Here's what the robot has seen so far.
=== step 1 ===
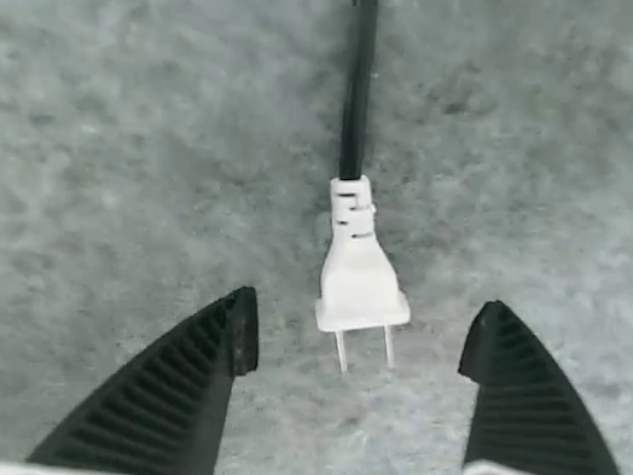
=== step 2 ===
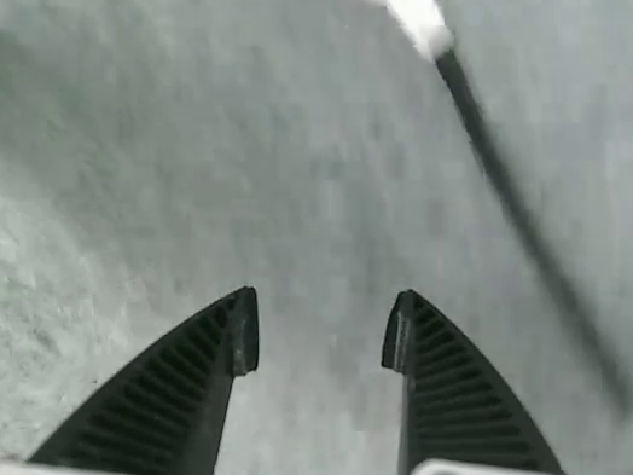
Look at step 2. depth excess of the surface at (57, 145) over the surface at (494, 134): 1 in
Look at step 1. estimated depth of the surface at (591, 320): 6 in
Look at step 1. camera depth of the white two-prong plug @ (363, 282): 5 in
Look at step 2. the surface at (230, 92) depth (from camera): 7 in
